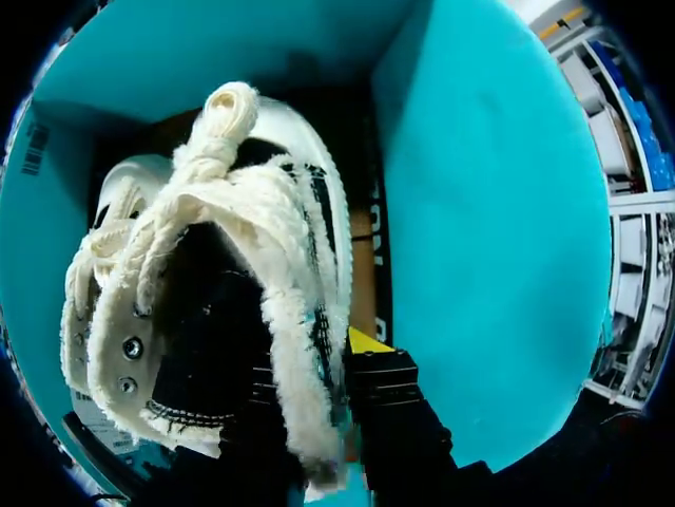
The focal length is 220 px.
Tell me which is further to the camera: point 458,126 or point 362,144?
point 362,144

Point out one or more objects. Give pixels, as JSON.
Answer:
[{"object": "shoe", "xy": [212, 243]}]

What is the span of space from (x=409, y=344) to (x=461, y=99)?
5.23 inches

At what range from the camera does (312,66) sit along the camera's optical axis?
127mm

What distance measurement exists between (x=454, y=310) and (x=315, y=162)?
3.48 inches

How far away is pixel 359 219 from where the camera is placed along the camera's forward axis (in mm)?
165

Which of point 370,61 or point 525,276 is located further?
point 370,61

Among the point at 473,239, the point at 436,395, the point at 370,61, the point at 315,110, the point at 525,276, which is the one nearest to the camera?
the point at 525,276

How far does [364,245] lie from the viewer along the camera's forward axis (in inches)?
6.49

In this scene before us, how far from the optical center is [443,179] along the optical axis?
0.289ft

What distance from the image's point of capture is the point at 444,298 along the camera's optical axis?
9.5cm

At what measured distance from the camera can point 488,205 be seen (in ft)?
0.22

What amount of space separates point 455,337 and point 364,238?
0.322 feet

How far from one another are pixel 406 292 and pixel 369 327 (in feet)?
0.18

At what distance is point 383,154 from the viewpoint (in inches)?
5.40

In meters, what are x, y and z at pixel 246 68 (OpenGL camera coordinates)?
(-0.068, 0.135, -0.114)

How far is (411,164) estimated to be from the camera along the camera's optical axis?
0.358 feet

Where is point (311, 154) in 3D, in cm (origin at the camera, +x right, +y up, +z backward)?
(-1.1, 4.1, -8.9)
